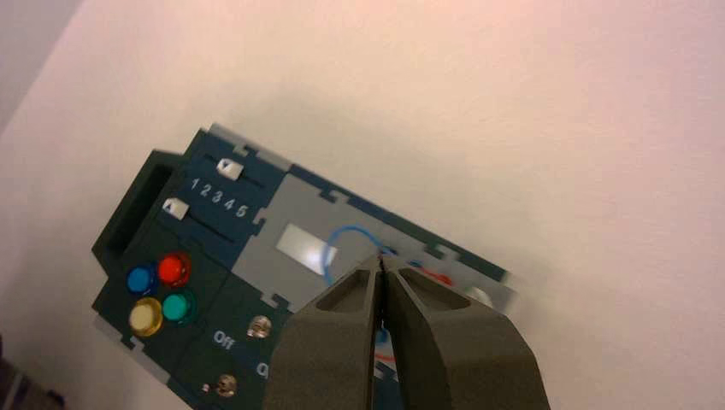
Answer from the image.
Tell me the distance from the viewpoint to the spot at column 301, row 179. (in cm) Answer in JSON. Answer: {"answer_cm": 32}
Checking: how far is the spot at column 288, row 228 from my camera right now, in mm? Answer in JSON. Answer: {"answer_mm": 310}
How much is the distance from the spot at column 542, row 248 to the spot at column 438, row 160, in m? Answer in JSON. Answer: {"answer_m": 0.13}
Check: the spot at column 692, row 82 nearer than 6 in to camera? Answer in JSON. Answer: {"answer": false}
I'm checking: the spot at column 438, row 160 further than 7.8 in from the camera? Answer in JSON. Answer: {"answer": true}
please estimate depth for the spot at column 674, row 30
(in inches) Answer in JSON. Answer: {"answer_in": 14}
